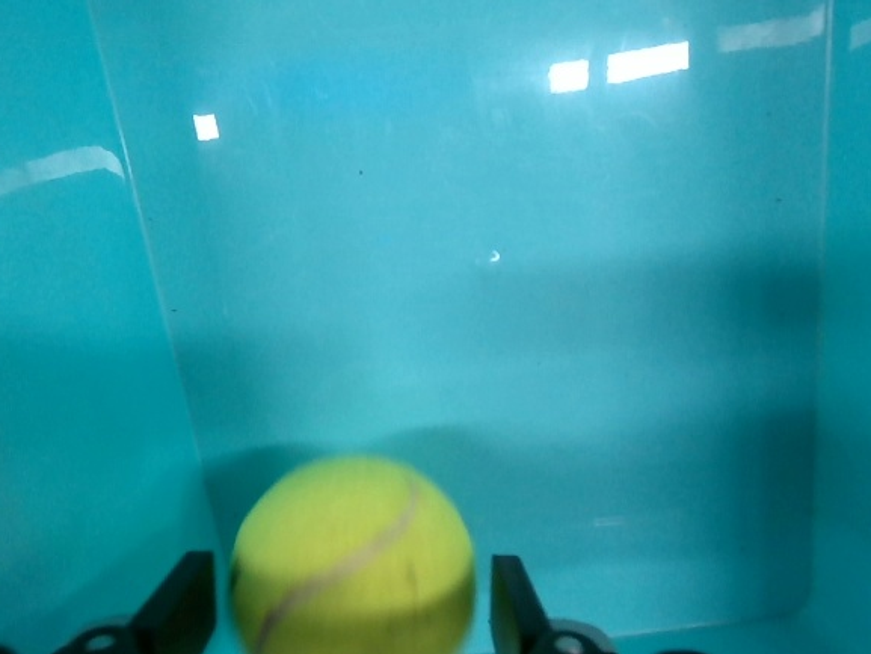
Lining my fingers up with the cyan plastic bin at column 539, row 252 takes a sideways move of 2.3in right.
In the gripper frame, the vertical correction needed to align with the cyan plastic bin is 3.6in up.
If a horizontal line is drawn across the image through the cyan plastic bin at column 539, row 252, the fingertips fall below it.
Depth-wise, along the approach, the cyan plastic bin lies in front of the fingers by 1.6in.
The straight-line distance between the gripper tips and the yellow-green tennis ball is 0.5in.
